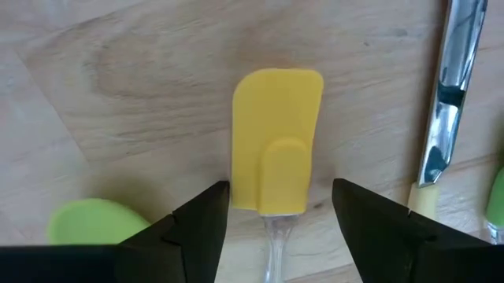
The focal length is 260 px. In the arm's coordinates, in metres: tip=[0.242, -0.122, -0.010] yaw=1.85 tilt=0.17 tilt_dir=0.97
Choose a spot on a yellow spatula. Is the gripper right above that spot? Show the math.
Yellow spatula: at (277, 141)
Spot straight below the gripper: (277, 188)
Gap right in the picture: about -0.004 m
Gap up in the picture: about 0.027 m
Picture right, in the arm's axes = (cos(yaw), sin(yaw)) = (cos(1.85), sin(1.85)) = (-0.276, 0.961)
Picture up, in the arm's axes = (-sin(yaw), cos(yaw)) = (-0.961, -0.276)
Move = gap right * picture right + gap up * picture up = -0.004 * (-0.276, 0.961) + 0.027 * (-0.961, -0.276) = (-0.025, -0.011) m
New position = tip + move = (0.242, -0.122) + (-0.025, -0.011) = (0.217, -0.133) m
Length of the move = sqrt((-0.025)^2 + (-0.011)^2) = 0.027 m
Lined up (within 0.02 m)? 0.027 >= 0.02, so no
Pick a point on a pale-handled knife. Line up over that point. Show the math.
Pale-handled knife: at (445, 103)
Spot straight below the gripper: (277, 188)
Gap right in the picture: about 0.057 m
Gap up in the picture: about 0.039 m
Picture right, in the arm's axes = (cos(yaw), sin(yaw)) = (cos(1.85), sin(1.85)) = (-0.276, 0.961)
Picture up, in the arm's axes = (-sin(yaw), cos(yaw)) = (-0.961, -0.276)
Move = gap right * picture right + gap up * picture up = 0.057 * (-0.276, 0.961) + 0.039 * (-0.961, -0.276) = (-0.053, 0.044) m
New position = tip + move = (0.242, -0.122) + (-0.053, 0.044) = (0.189, -0.078) m
Length of the move = sqrt((-0.053)^2 + 0.044^2) = 0.069 m
Lined up already (within 0.02 m)? 0.069 >= 0.02, so no
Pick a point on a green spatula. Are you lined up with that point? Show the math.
Green spatula: at (95, 222)
Spot straight below the gripper: (277, 188)
Gap right in the picture: about -0.073 m
Gap up in the picture: about -0.004 m
Picture right, in the arm's axes = (cos(yaw), sin(yaw)) = (cos(1.85), sin(1.85)) = (-0.276, 0.961)
Picture up, in the arm's axes = (-sin(yaw), cos(yaw)) = (-0.961, -0.276)
Move = gap right * picture right + gap up * picture up = -0.073 * (-0.276, 0.961) + (-0.004) * (-0.961, -0.276) = (0.024, -0.069) m
New position = tip + move = (0.242, -0.122) + (0.024, -0.069) = (0.266, -0.191) m
Length of the move = sqrt(0.024^2 + (-0.069)^2) = 0.073 m
Lined up (within 0.02 m)? 0.073 >= 0.02, so no
